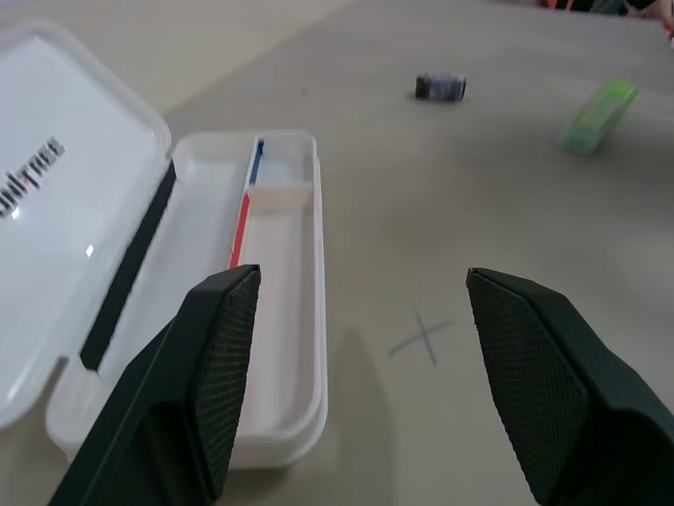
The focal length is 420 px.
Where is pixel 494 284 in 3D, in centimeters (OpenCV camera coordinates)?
(3.4, 0.6, 8.9)

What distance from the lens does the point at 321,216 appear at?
20.2 centimetres

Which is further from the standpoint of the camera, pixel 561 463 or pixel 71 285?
pixel 71 285

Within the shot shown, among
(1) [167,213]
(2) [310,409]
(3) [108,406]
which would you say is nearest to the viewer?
(3) [108,406]

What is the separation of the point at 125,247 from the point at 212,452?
0.15 meters

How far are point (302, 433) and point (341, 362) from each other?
35 millimetres

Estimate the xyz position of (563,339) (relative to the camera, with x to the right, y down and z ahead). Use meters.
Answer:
(0.036, 0.013, 0.065)

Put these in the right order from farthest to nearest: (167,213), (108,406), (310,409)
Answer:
(167,213) → (310,409) → (108,406)

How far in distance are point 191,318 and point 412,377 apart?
0.327 feet

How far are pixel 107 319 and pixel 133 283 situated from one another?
0.079 ft

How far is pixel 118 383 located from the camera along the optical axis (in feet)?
0.21

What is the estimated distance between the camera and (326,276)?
0.608 ft

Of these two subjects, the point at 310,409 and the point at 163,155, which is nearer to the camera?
the point at 310,409

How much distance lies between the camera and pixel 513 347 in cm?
8.0

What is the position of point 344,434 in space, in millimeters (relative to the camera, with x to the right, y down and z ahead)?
(3, 59, 135)

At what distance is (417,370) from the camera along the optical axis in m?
0.15

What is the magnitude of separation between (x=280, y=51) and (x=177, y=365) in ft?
1.46

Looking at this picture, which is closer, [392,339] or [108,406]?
[108,406]

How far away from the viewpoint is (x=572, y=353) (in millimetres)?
64

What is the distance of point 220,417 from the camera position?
0.231ft

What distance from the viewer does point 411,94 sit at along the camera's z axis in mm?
346

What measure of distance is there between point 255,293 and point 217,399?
3.5 cm

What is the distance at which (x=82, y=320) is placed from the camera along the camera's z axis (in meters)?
0.16
